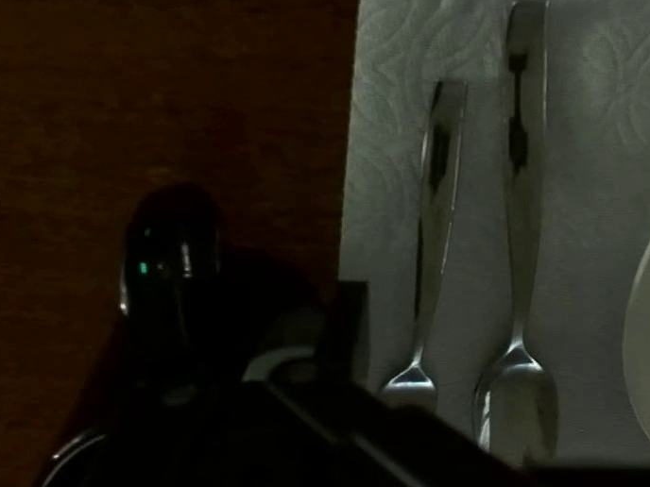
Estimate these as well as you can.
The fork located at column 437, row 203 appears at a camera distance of 0.253m.
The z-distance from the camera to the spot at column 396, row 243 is 0.261m.
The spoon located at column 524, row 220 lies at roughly 0.253m from the camera.
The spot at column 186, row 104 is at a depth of 0.240m.
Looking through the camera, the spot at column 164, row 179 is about 0.251m away.
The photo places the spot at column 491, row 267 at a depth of 0.265m.
